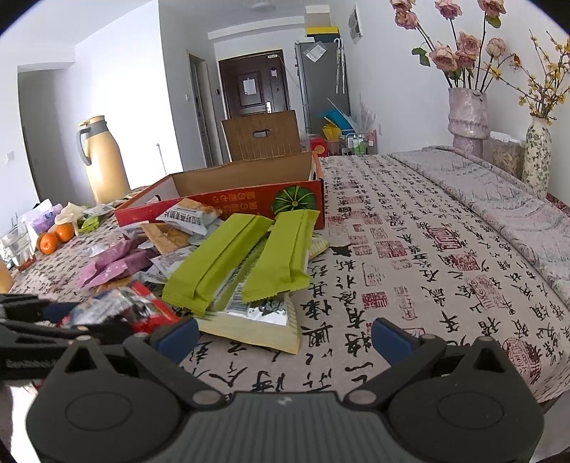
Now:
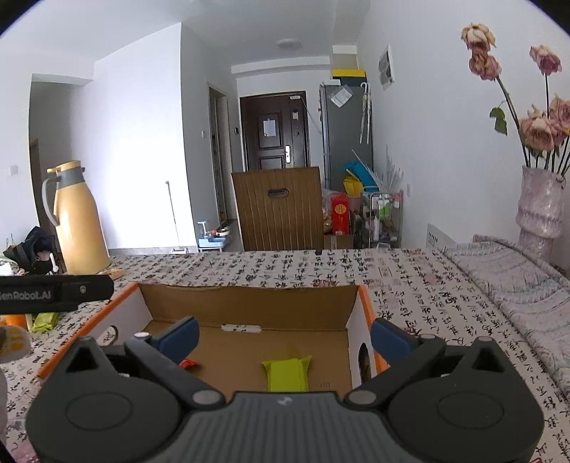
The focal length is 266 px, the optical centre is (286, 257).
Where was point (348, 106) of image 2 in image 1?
[323, 60]
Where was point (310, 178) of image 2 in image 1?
[288, 120]
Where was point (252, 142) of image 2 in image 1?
[233, 101]
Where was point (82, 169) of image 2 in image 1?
[105, 122]
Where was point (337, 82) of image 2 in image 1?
[312, 39]
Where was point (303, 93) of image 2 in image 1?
[280, 51]
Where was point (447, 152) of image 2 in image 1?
[407, 92]
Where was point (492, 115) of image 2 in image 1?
[414, 53]
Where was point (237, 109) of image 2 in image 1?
[216, 72]
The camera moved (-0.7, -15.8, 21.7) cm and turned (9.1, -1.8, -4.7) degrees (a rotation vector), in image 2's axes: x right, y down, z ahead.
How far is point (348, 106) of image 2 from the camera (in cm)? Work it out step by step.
In image 1: (323, 60)
Lens distortion: too large to triangulate
Depth ≈ 252.7 cm
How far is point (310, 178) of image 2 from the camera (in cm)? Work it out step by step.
In image 1: (288, 120)
Lens distortion: too large to triangulate
Depth ≈ 114.8 cm
